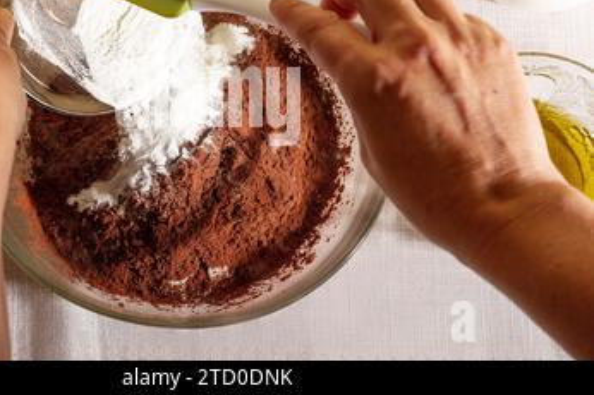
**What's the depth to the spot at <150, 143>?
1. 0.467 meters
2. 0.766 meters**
2.

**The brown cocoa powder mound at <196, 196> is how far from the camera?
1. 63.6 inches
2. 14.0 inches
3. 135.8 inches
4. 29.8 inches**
4.

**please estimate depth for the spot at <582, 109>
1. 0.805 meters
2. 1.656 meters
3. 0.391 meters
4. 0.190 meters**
1.

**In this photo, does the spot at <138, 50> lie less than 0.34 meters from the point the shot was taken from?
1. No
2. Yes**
1.

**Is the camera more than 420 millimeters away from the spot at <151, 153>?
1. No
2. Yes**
2.

